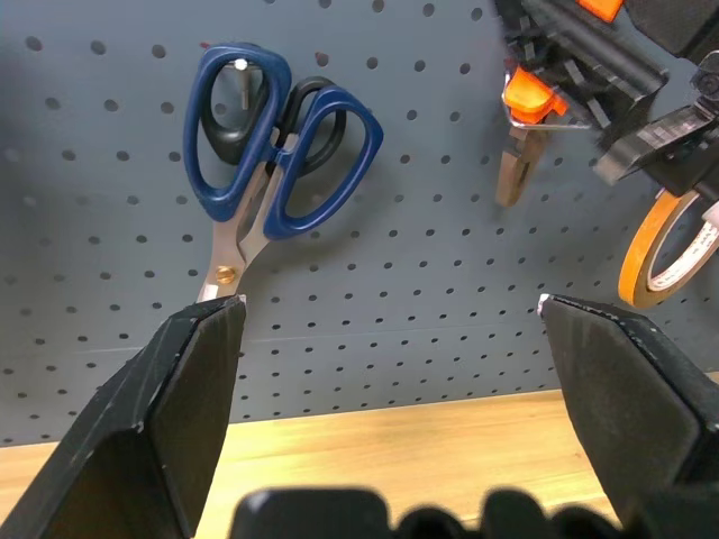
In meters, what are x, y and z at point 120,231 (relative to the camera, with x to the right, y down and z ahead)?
(-0.128, -0.021, 0.236)

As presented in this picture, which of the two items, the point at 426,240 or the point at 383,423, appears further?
the point at 383,423

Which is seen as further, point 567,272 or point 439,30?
point 567,272

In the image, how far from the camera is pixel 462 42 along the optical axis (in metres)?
0.204

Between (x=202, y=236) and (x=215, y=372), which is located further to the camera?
(x=202, y=236)

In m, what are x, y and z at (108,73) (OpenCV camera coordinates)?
(-0.110, -0.087, 0.191)

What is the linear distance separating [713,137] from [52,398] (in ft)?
1.312

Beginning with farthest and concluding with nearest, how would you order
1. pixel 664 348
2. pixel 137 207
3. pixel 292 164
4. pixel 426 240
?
1. pixel 426 240
2. pixel 137 207
3. pixel 292 164
4. pixel 664 348

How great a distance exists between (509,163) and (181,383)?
0.731ft

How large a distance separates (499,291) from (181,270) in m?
0.209

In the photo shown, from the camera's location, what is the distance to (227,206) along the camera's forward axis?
206mm

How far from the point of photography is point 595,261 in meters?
0.306

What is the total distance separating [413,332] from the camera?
1.053ft

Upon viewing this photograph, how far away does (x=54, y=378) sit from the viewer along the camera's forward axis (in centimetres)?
29.9

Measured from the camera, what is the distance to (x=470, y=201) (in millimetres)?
259

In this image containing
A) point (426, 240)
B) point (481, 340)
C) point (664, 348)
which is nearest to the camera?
point (664, 348)

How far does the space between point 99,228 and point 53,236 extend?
0.025 meters

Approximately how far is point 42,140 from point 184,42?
0.084 m

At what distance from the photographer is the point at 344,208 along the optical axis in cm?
24.8

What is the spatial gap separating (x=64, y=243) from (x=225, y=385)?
20.3 centimetres

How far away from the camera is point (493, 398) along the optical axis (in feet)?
1.279

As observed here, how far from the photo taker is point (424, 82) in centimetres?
21.4

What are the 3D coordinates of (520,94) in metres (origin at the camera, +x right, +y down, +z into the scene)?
(0.078, -0.085, 0.210)
